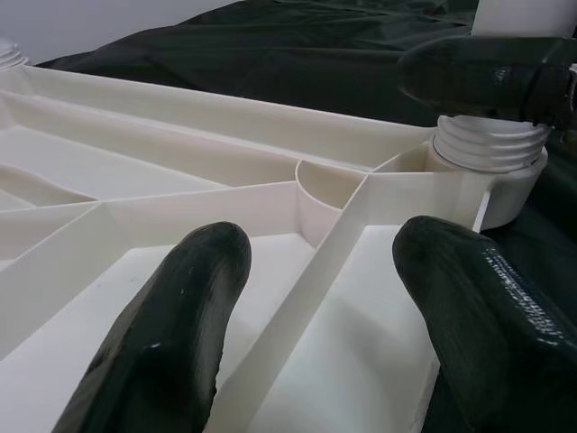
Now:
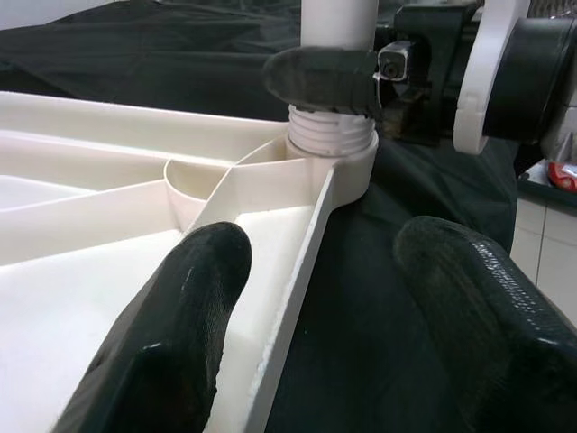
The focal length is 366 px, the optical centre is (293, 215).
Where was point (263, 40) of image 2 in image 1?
[384, 38]
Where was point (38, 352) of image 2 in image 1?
hidden
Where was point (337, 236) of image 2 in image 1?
hidden
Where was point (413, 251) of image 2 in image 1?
on the gripper
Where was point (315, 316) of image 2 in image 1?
hidden
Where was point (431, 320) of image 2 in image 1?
on the gripper
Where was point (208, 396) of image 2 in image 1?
on the gripper
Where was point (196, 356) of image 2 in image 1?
on the gripper
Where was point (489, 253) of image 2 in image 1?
on the gripper
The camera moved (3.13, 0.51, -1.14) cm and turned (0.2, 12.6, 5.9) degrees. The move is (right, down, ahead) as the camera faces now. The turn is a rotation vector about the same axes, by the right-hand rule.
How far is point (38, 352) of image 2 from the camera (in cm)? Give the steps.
Match in image 1: hidden, so can't triangulate
Depth: about 14.7 cm
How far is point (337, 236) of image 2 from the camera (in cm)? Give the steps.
Match in image 1: hidden, so can't triangulate
Depth: about 22.2 cm
